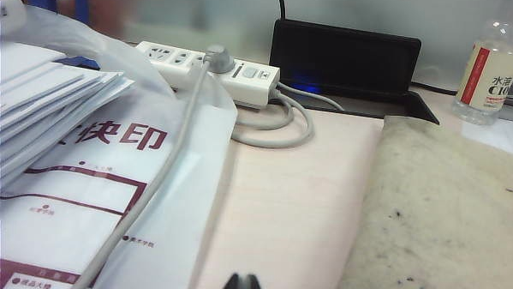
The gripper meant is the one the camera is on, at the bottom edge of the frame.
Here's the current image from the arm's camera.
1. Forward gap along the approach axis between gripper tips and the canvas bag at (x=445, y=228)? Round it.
Looks like 15 centimetres.
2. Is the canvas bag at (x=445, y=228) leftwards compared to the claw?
no
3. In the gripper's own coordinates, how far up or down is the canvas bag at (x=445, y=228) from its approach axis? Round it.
It's 13 centimetres down.
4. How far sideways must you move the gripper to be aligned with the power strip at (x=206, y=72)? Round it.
Close to 9 centimetres left.
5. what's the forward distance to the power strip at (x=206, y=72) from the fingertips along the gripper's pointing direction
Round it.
Approximately 38 centimetres.
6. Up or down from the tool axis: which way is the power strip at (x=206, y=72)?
You'd move down.
